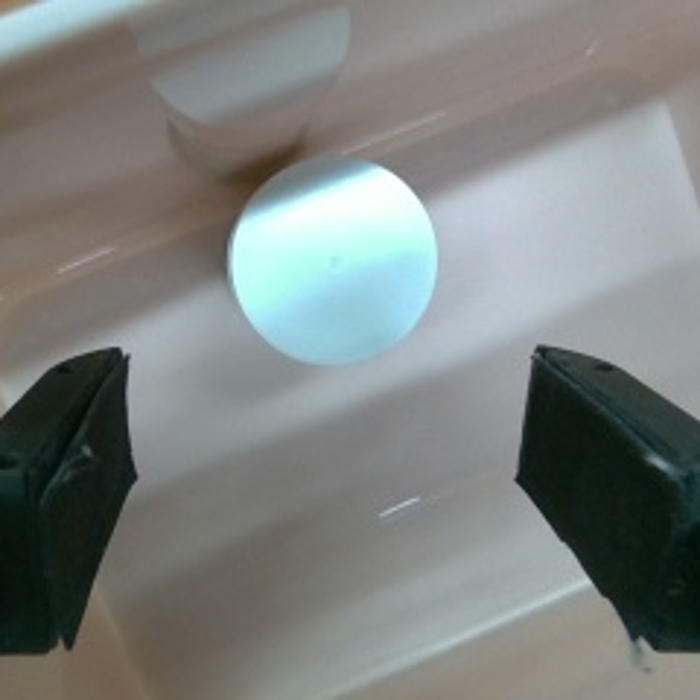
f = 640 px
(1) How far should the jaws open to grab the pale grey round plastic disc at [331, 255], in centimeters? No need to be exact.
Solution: Maybe 4 cm.
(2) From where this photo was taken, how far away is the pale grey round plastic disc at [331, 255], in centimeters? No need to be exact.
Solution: Looks like 12 cm.
